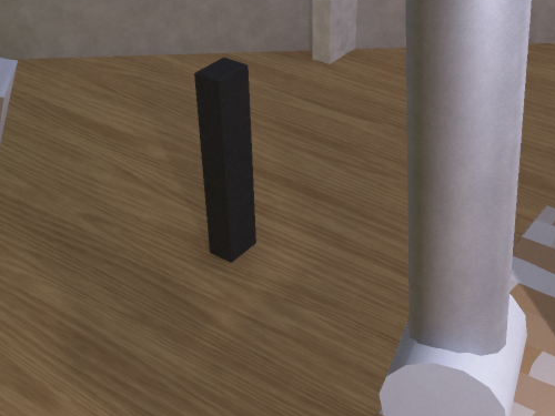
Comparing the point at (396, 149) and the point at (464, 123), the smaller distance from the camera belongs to the point at (464, 123).
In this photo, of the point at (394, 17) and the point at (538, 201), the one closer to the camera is the point at (538, 201).
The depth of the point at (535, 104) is 2.53 m.
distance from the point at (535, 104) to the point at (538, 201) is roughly 0.55 m
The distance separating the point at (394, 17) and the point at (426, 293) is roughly 2.46 m.
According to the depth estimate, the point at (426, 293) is 0.50 m from the camera.
